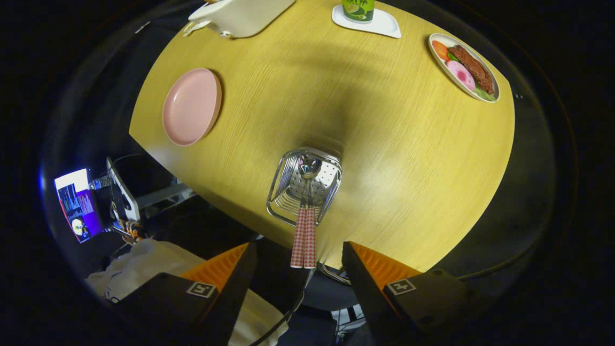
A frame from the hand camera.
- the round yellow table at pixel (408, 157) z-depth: 25.7 cm
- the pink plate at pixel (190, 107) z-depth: 32.0 cm
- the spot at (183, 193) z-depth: 123.5 cm
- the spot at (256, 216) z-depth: 34.1 cm
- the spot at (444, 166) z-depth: 24.2 cm
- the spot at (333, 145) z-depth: 28.1 cm
